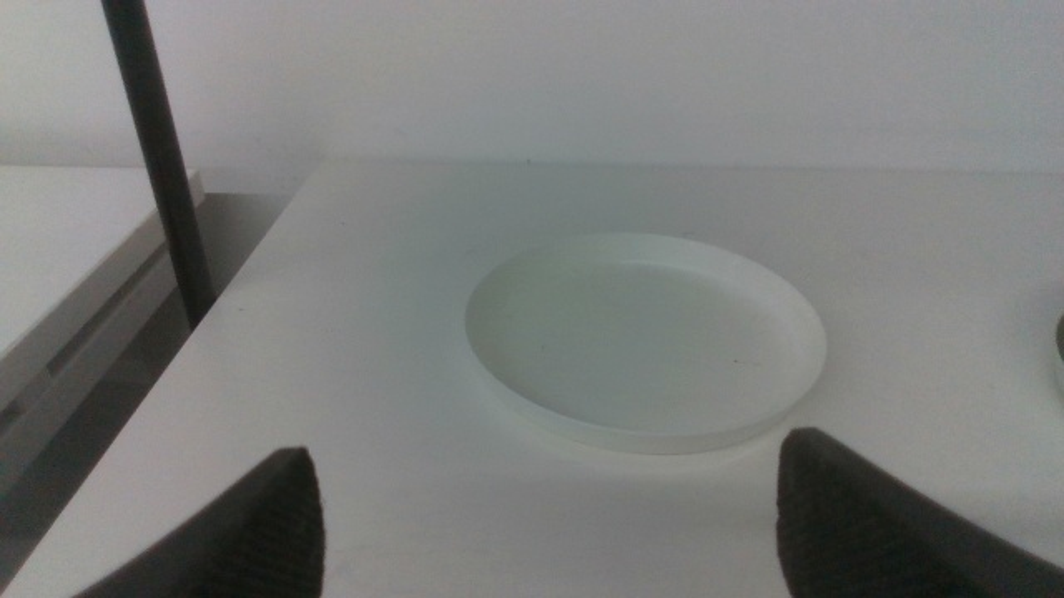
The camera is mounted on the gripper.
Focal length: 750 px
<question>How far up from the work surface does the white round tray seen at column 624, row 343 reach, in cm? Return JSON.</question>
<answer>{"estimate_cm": 1.6}</answer>
